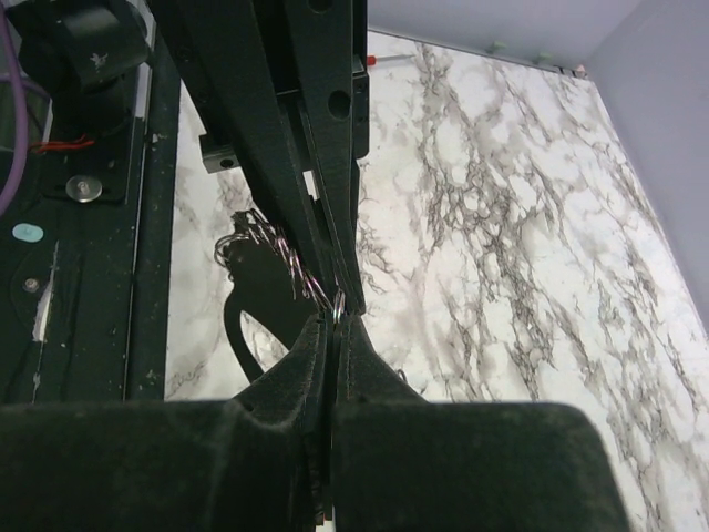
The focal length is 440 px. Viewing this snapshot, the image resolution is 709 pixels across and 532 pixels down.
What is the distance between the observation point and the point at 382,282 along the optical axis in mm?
477

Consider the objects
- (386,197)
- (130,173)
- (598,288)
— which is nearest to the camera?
(130,173)

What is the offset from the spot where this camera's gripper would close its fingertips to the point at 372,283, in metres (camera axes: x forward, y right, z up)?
(0.323, 0.022, 0.004)

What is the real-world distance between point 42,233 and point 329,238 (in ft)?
1.142

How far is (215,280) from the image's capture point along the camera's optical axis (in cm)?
41.7

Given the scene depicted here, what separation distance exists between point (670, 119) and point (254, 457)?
0.856 m

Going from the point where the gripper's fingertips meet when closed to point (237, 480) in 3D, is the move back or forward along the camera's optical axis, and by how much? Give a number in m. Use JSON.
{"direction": "back", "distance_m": 0.110}

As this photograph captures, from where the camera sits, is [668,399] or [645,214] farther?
[645,214]

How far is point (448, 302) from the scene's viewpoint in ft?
1.617

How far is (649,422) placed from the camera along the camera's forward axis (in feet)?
1.693

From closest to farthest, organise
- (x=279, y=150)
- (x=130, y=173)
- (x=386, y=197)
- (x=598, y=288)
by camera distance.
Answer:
(x=279, y=150), (x=130, y=173), (x=386, y=197), (x=598, y=288)

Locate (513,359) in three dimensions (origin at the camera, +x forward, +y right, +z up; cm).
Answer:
(49.0, 17.6, -10.2)

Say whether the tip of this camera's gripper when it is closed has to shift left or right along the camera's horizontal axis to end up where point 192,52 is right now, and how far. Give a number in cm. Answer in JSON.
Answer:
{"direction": "left", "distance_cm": 4.8}

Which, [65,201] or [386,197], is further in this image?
[386,197]

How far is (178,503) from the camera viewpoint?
0.029 metres

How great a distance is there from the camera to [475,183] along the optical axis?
585 mm

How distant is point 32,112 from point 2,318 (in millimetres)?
214

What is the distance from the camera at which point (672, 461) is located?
19.84 inches

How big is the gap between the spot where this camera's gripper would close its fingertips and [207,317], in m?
0.286

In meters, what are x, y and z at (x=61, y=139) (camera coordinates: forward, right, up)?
(0.418, -0.289, 0.127)

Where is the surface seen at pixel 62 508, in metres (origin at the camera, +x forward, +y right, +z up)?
(0.029, -0.020, -0.016)

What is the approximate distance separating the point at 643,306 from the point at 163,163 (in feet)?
2.089

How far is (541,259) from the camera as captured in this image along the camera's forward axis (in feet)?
1.861

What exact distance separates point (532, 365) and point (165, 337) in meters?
0.390

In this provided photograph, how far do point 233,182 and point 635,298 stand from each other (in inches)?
21.67

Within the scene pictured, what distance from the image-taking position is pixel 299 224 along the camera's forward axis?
0.153 metres
